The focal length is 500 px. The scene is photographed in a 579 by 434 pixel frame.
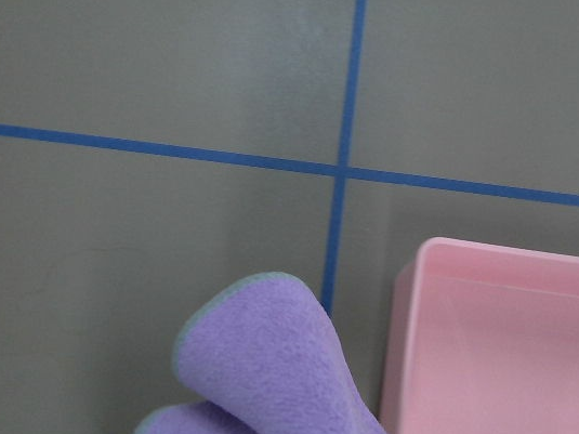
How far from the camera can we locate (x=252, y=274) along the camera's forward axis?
417mm

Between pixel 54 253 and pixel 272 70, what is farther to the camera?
pixel 272 70

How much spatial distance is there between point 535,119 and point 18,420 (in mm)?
505

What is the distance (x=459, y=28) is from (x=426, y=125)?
0.340 ft

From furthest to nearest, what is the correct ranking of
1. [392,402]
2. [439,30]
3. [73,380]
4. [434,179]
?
[439,30]
[434,179]
[73,380]
[392,402]

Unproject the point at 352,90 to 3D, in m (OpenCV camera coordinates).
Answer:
(0.057, -0.115, 0.456)

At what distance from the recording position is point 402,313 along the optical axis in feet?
1.14

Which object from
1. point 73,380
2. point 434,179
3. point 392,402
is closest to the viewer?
point 392,402

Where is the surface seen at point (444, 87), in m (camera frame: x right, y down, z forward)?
(0.142, -0.119, 0.459)

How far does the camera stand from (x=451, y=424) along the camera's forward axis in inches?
15.51

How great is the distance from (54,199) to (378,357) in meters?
0.30

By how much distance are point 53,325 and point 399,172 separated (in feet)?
1.03

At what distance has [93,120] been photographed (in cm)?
44.2

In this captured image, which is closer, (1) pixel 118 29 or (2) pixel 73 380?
(2) pixel 73 380

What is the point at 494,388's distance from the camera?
40.1 cm

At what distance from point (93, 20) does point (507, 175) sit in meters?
0.40

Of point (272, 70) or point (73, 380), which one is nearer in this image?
point (73, 380)

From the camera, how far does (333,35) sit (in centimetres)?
46.7

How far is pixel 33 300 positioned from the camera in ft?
1.34

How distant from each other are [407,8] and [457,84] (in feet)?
0.29

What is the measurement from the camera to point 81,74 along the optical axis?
0.45 metres

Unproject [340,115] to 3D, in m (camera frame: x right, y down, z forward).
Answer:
(0.046, -0.091, 0.450)

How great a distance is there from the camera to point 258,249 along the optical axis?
1.385 feet
